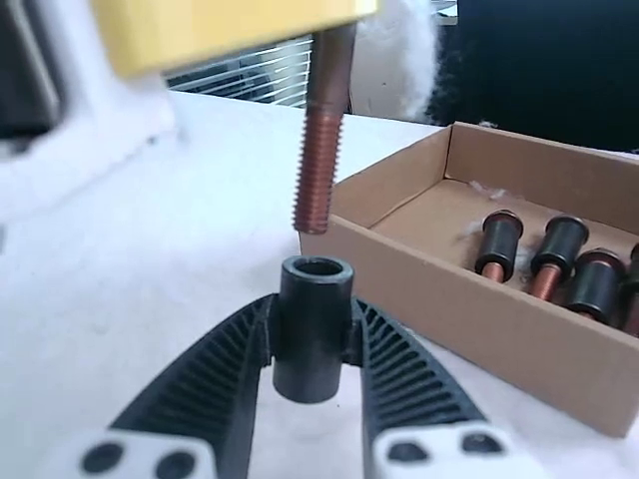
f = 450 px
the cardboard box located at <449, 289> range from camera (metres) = 0.175
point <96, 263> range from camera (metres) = 0.256
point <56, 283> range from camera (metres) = 0.241
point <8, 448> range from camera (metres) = 0.160
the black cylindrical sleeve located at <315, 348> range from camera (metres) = 0.123
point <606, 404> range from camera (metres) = 0.150
